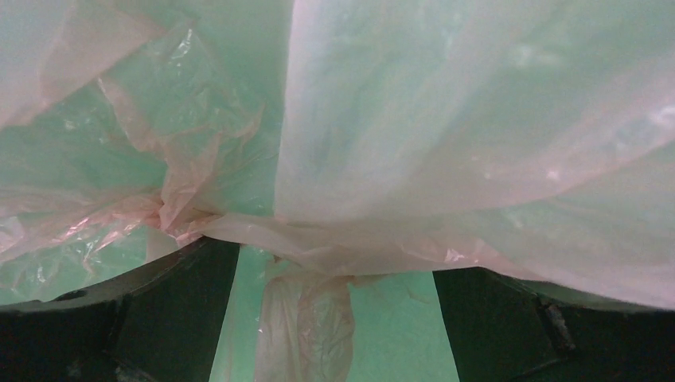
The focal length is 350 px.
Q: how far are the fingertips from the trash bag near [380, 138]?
About 1.8 in.
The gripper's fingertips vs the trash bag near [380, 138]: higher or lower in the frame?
Lower.
